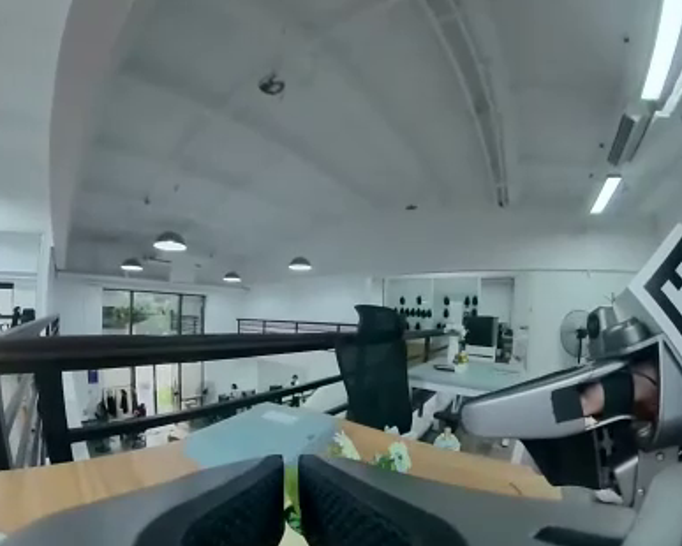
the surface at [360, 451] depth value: 57.3 cm
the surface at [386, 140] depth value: 375.8 cm
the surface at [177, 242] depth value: 359.7 cm
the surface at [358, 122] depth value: 341.3 cm
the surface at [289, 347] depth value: 98.0 cm
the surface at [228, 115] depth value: 305.1 cm
